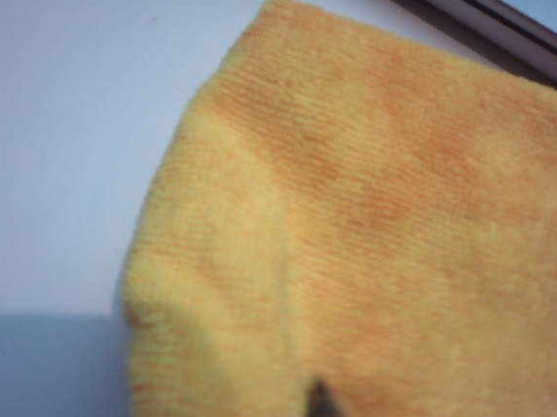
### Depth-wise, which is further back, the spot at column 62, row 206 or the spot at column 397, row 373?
It would be the spot at column 62, row 206.

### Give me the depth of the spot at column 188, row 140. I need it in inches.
I'd estimate 4.4 inches.

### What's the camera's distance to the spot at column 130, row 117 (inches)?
5.3 inches.

